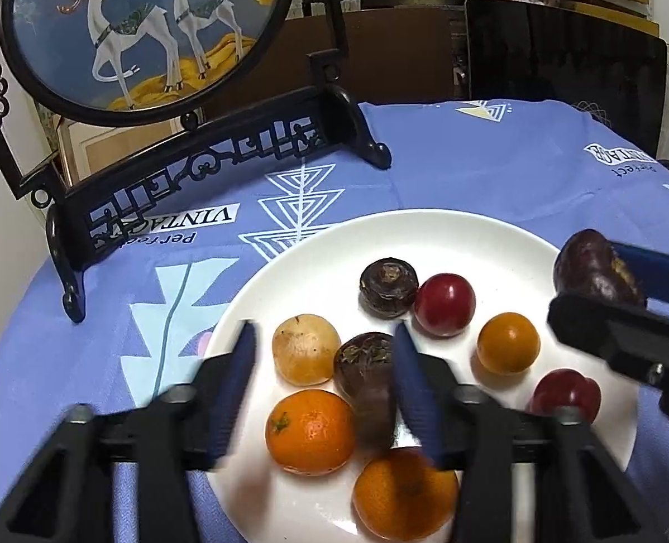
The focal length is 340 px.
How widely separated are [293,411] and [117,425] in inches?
3.62

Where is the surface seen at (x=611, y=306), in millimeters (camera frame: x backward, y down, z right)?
(-67, 11, 71)

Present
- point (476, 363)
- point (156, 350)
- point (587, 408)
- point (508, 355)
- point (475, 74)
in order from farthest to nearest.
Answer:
1. point (475, 74)
2. point (156, 350)
3. point (476, 363)
4. point (508, 355)
5. point (587, 408)

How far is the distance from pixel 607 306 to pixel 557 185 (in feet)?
1.032

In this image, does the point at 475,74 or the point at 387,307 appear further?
the point at 475,74

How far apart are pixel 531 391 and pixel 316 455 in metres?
0.128

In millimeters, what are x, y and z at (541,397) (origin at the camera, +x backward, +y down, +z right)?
(-140, 65, 103)

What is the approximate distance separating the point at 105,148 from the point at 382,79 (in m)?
0.993

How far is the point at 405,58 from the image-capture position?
891 millimetres

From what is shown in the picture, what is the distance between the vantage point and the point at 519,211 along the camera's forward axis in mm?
294

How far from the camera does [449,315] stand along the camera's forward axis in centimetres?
19.1

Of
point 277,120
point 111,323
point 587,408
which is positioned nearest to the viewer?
point 587,408

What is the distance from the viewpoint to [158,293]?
0.897ft

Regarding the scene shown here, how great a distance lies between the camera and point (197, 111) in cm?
31.6

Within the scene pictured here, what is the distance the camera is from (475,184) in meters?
0.334

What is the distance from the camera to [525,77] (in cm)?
82.9

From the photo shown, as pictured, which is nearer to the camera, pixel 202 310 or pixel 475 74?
pixel 202 310

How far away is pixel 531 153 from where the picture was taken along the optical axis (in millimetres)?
362

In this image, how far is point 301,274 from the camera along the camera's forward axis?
0.239m

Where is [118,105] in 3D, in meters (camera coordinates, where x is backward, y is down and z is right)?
(-0.248, -0.153, -0.203)

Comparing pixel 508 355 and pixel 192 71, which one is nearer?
pixel 508 355

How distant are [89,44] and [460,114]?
19.59 inches

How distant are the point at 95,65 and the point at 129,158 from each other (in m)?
0.104
